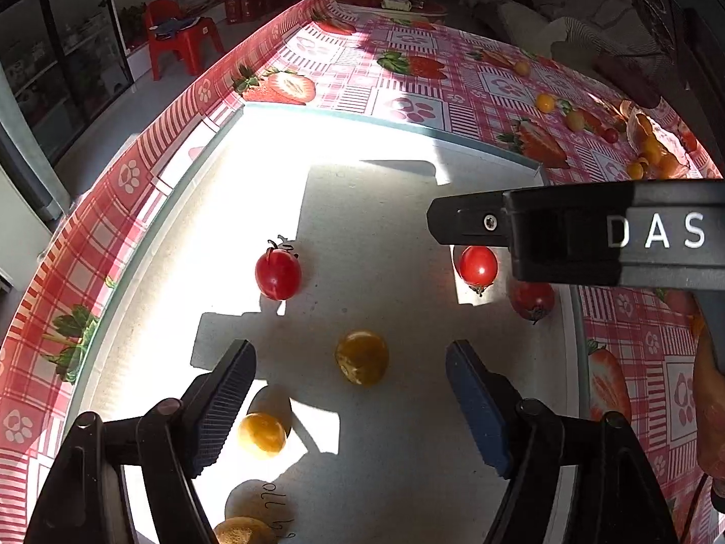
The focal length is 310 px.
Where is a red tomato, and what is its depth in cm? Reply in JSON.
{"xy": [277, 272], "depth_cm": 13.4}
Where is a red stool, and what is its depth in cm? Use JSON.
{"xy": [185, 45], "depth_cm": 130.0}
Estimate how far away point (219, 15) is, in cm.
197.1
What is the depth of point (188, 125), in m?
0.18
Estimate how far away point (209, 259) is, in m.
0.15
